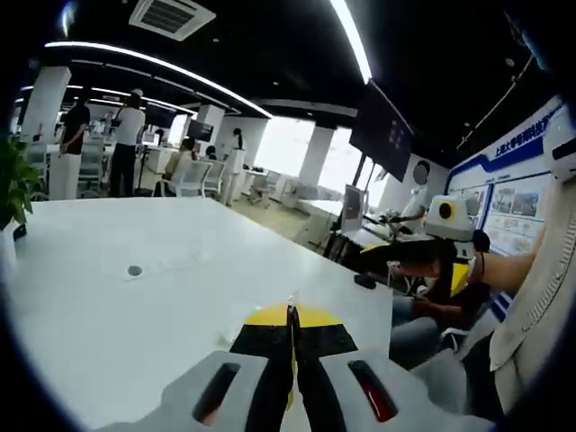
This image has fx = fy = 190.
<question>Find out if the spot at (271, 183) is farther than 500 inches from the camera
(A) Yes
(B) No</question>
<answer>B</answer>
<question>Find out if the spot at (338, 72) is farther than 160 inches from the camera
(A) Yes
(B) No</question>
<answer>B</answer>
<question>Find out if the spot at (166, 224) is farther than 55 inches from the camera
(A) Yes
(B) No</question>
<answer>B</answer>
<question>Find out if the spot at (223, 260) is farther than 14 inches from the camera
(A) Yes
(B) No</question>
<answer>A</answer>
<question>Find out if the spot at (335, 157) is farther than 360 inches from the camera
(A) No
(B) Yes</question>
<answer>A</answer>
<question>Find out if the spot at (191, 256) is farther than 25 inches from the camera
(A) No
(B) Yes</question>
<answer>A</answer>
